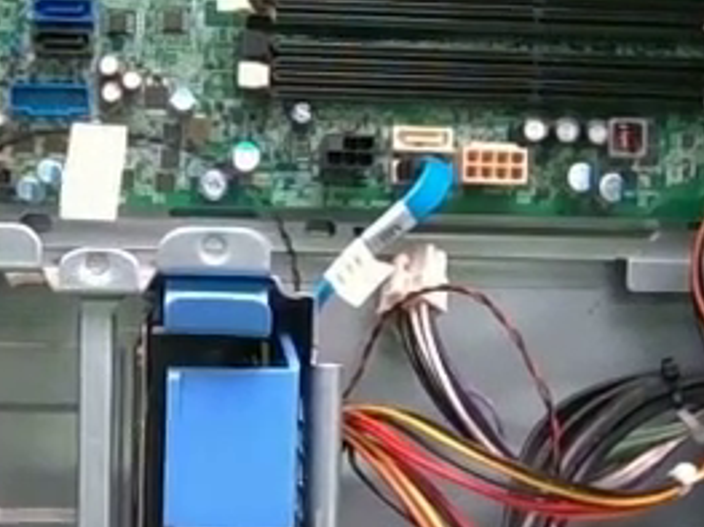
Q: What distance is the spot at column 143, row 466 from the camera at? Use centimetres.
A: 16.8 centimeters
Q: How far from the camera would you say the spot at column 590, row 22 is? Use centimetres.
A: 31.7 centimeters
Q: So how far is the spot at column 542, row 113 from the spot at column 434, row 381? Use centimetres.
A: 8.5 centimeters
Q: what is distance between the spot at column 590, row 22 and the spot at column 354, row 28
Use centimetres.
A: 6.9 centimeters
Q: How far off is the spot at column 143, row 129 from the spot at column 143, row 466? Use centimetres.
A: 15.3 centimeters
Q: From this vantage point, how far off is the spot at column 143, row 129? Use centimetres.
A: 30.1 centimeters
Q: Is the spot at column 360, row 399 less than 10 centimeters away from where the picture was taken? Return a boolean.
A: false
